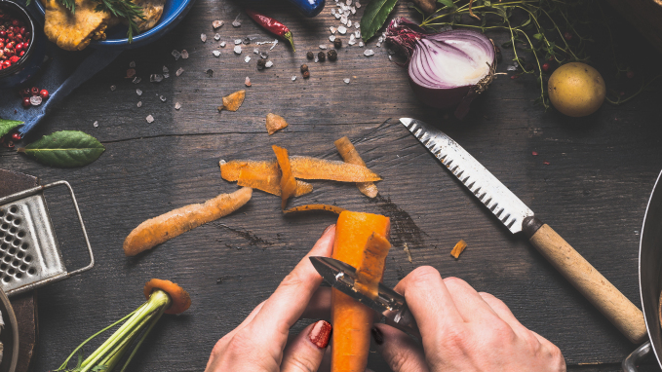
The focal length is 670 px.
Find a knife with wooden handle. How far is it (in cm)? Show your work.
Location: (532, 229)
Edge pixels: (401, 119), (645, 334)
Apparent size = √((645 − 401)² + (334 − 119)²) = 325 px
Actual size ≈ 22.2 cm
Depth = focal length × actual size / apparent size = 670 × 22.2 / 325 = 45.8 cm
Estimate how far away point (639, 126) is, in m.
0.476
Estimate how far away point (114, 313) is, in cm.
46.8
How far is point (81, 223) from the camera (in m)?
0.458
